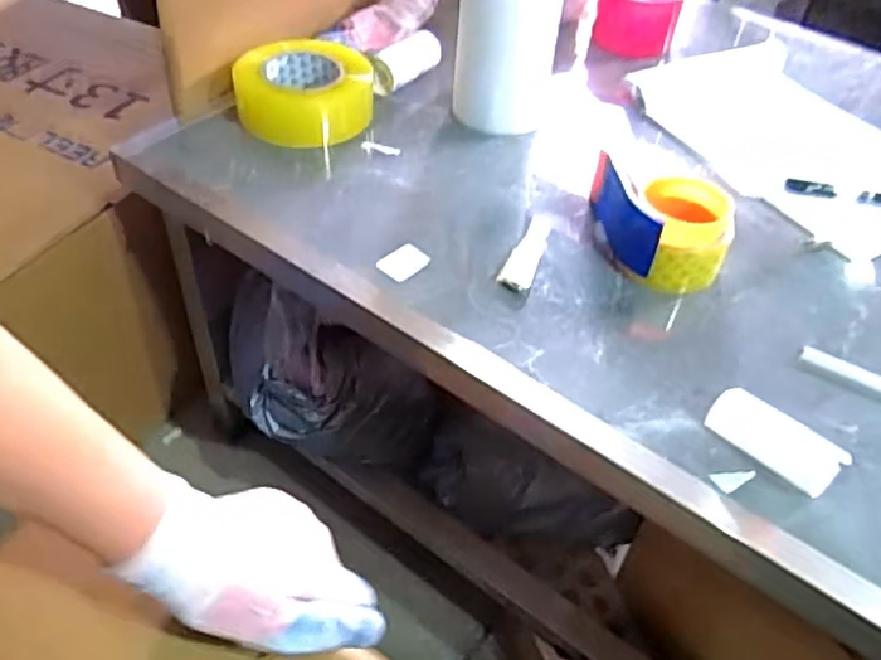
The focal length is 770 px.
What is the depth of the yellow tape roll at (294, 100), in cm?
82.1
